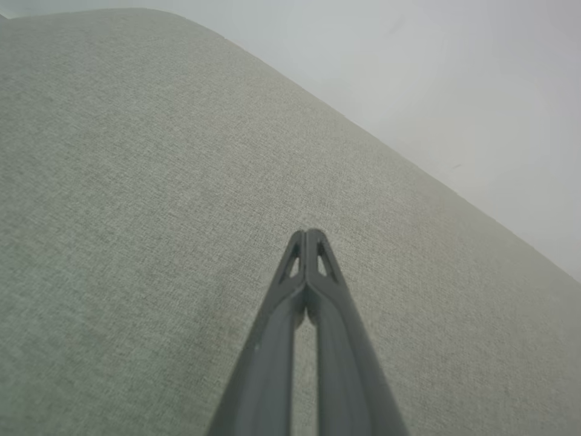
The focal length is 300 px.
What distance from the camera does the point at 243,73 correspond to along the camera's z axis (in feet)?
1.167

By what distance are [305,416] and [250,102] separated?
0.921 feet

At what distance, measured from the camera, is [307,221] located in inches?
8.85

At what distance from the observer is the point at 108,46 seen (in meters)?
0.271

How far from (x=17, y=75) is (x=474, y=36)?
0.624 m

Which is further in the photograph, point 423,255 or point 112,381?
point 423,255

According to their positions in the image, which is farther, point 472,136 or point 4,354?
point 472,136

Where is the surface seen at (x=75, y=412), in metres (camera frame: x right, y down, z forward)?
(-0.087, 0.079, 0.114)

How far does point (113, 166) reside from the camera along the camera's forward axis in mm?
185

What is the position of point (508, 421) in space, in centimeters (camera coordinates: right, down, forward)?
(16.0, 15.0, 19.4)

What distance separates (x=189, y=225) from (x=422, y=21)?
55.4 cm

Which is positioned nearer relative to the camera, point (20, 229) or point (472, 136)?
point (20, 229)

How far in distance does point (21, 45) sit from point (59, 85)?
0.204 feet

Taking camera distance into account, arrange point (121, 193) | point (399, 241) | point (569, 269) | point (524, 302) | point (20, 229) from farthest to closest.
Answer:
point (569, 269), point (524, 302), point (399, 241), point (121, 193), point (20, 229)

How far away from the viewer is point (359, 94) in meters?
0.588

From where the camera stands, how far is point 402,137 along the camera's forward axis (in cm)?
61.4

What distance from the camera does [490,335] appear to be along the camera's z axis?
237 mm

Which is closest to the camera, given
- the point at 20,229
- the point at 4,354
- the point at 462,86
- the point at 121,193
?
the point at 4,354

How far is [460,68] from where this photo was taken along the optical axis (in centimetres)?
52.3

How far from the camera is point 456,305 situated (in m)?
0.240

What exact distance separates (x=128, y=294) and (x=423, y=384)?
18.7 cm

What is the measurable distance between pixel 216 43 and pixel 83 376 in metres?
0.412

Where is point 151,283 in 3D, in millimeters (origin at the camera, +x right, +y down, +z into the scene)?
(-72, 34, 153)
